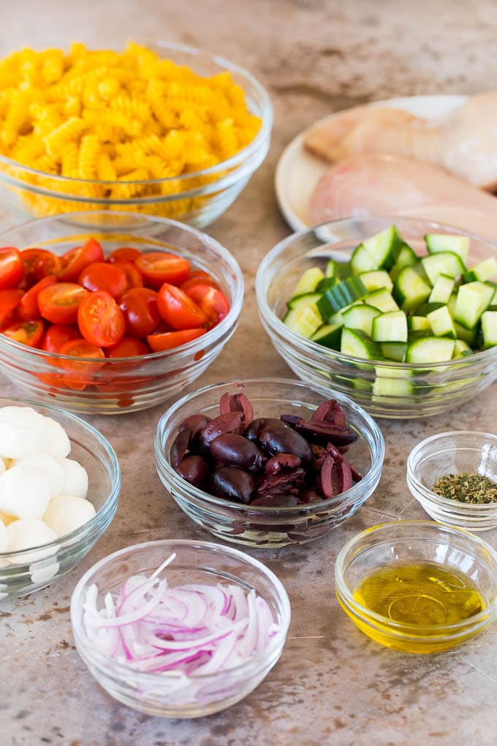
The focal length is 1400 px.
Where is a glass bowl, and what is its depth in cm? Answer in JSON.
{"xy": [269, 517], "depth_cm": 61.5}
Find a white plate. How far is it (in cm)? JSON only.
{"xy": [313, 167], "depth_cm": 95.1}
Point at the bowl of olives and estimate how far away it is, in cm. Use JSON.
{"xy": [268, 458], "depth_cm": 63.8}
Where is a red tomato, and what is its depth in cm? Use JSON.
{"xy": [173, 338], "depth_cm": 70.3}
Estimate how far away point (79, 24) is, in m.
1.155
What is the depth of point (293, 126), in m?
1.031
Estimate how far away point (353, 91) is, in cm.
110.0
